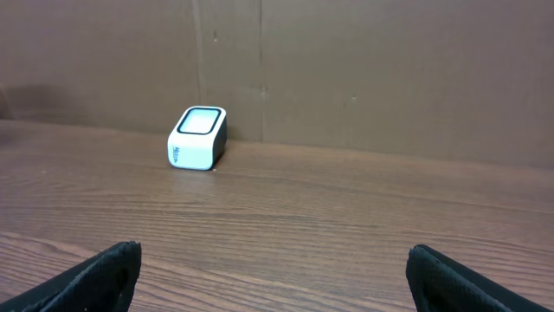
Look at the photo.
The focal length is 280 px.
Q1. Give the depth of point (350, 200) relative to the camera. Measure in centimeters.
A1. 45 cm

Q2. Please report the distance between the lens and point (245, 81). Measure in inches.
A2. 24 in

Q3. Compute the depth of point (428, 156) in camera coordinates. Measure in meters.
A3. 0.59 m

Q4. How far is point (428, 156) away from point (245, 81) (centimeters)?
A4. 42 cm

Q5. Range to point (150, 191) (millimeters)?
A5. 464 mm

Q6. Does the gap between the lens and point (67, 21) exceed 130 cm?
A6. No

